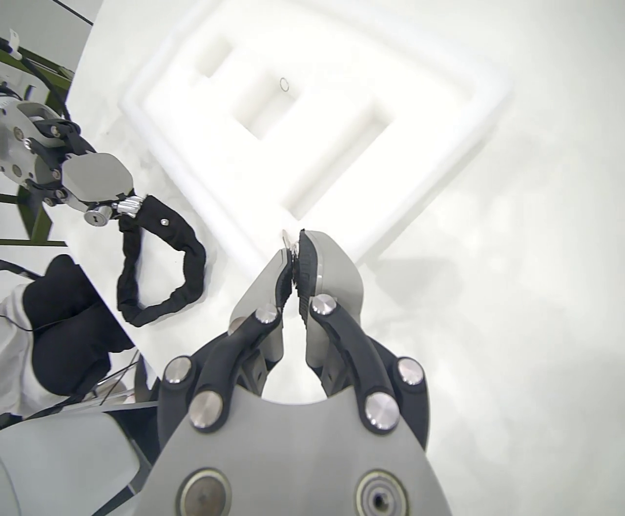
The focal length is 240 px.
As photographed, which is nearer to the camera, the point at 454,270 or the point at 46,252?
the point at 454,270

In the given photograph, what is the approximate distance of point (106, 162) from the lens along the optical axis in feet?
0.703

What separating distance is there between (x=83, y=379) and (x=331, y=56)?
947 millimetres

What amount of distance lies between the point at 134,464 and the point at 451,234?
60.6 centimetres

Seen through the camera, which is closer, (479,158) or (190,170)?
(479,158)

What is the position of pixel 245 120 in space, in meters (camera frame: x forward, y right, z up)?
(0.238, -0.057, 0.133)

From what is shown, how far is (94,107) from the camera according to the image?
0.407 m

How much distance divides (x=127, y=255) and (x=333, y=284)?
0.354 m

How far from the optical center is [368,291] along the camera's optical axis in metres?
0.208

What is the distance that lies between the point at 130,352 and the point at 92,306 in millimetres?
297

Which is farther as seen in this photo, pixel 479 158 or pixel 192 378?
pixel 479 158

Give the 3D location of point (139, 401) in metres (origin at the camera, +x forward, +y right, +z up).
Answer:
(0.730, -0.523, -0.494)

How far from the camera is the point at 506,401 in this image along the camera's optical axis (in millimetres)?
162

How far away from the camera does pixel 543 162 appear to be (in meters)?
0.150

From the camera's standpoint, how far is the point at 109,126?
0.385 metres

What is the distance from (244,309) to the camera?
9.3cm

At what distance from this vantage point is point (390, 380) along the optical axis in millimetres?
67

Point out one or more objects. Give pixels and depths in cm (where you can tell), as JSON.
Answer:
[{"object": "key", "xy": [286, 239]}, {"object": "keyhole", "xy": [95, 218], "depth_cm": 20.1}, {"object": "small thin ring", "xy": [284, 83]}]
